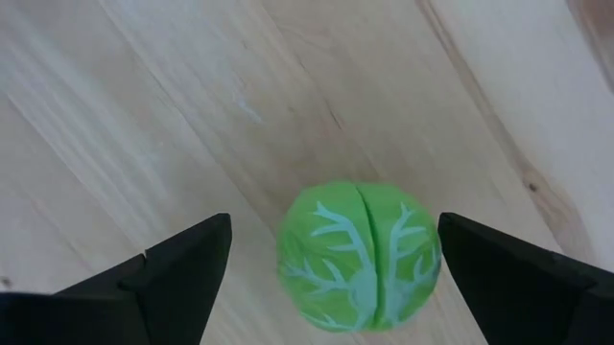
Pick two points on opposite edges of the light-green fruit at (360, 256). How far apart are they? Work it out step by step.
True size ≈ 4.9 cm
Opposite edges: (278, 256), (439, 256)
Apparent size = 439 − 278 = 161 px
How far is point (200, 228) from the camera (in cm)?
9.2
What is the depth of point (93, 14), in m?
0.110
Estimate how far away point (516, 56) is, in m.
0.118
